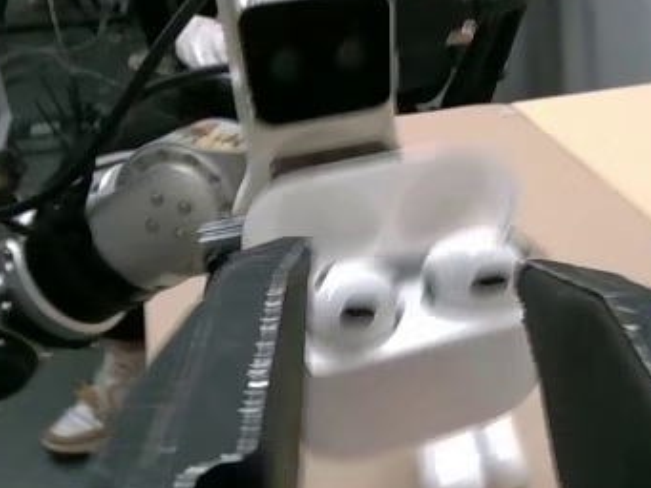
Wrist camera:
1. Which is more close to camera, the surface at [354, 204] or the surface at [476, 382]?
the surface at [476, 382]
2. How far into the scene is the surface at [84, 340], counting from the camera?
35.2 cm
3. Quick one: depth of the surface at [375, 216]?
19.0 cm
